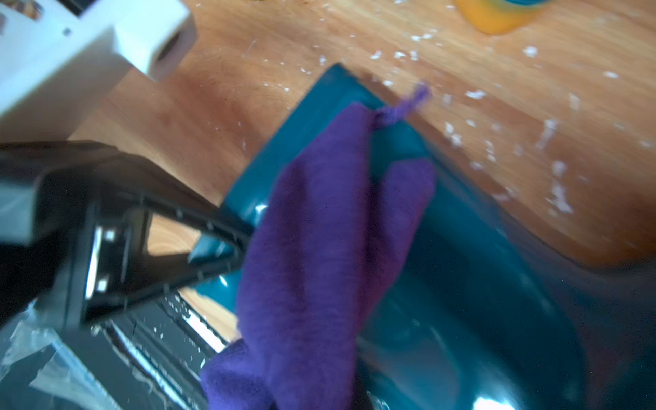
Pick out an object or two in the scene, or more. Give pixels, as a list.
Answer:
- purple cloth (319, 248)

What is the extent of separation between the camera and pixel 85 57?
0.081 meters

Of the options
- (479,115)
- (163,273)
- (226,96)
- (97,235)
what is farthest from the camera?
(226,96)

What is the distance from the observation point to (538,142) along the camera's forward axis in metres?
0.162

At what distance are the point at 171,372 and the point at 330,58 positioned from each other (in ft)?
0.980

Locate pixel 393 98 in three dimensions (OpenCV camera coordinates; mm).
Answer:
(56, -78, 183)

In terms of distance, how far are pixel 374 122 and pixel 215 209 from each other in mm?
99

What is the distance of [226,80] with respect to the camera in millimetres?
215

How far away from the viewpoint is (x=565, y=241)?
15.6 cm

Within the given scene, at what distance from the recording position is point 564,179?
157mm

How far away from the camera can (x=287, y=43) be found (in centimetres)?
20.4

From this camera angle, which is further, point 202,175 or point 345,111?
point 202,175

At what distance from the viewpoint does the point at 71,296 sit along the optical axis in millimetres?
97

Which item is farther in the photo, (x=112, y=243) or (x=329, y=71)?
(x=329, y=71)

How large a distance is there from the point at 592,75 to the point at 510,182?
8.5 centimetres

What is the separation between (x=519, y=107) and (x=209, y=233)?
22.0cm

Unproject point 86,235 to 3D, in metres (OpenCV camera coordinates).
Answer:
(-0.091, 0.012, 0.088)

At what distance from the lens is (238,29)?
0.215 metres
